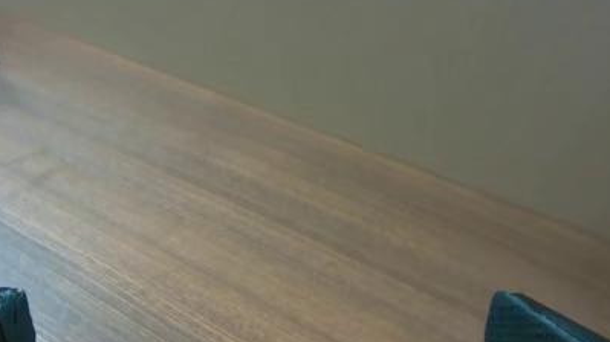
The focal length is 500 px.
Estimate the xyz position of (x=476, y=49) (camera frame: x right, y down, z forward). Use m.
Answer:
(0.186, -0.133, 0.551)

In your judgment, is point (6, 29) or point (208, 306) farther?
point (6, 29)

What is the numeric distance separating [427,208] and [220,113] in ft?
0.92

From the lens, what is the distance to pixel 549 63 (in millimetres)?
531

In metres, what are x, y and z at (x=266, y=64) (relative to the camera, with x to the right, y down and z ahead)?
(-0.052, -0.142, 0.652)

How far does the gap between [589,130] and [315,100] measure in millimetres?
305

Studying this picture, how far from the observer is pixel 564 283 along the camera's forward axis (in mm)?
488

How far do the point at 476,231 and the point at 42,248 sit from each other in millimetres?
409

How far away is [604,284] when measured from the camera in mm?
502

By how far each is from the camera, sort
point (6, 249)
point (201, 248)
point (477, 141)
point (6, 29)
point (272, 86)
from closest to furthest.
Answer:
point (6, 249) → point (201, 248) → point (477, 141) → point (272, 86) → point (6, 29)

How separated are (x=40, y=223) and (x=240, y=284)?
166mm

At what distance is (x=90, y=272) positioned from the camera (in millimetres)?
349

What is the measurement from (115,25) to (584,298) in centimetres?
68.0

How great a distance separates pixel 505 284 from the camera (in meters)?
0.46

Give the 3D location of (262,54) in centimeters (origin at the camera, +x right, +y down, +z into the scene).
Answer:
(-5.8, -15.5, 64.8)

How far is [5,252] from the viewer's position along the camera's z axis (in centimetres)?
34.2

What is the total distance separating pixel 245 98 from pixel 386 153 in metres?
0.21

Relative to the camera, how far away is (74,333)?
0.997 ft

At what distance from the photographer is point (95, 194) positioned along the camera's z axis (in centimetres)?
42.8

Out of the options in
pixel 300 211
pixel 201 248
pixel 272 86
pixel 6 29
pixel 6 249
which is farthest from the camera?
pixel 6 29

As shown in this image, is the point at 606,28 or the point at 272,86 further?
the point at 272,86

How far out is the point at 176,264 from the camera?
1.244 feet

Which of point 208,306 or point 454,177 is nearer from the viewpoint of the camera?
point 208,306
